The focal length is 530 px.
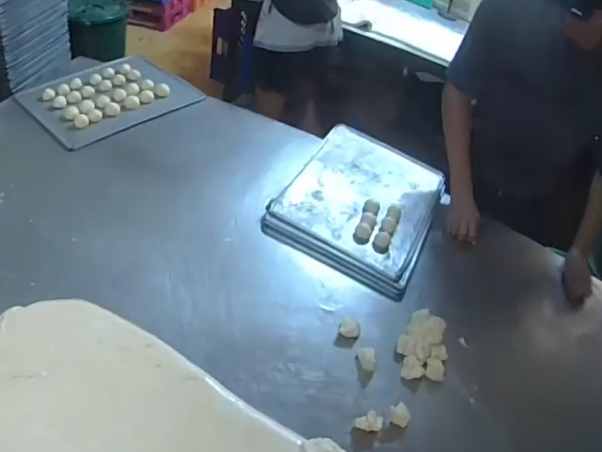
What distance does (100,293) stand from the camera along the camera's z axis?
91.7 centimetres

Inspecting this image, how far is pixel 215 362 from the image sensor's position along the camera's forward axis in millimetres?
868

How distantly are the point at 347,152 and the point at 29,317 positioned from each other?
2.935 ft

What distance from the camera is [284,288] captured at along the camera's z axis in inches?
41.06

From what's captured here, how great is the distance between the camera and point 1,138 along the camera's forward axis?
3.795 ft

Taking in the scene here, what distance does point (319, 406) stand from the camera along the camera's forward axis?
866 mm

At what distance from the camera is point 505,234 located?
127.3 centimetres

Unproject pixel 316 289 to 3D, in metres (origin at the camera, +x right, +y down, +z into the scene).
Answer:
(0.032, 0.123, 1.059)

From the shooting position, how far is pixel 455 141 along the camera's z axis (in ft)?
4.266

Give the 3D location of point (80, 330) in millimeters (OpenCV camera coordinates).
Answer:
(-362, 176, 817)

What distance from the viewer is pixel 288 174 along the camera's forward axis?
4.195 feet

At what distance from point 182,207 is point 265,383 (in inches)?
17.78

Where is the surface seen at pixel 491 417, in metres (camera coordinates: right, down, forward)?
(0.406, 0.351, 0.961)

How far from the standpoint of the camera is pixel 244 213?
1.160 metres
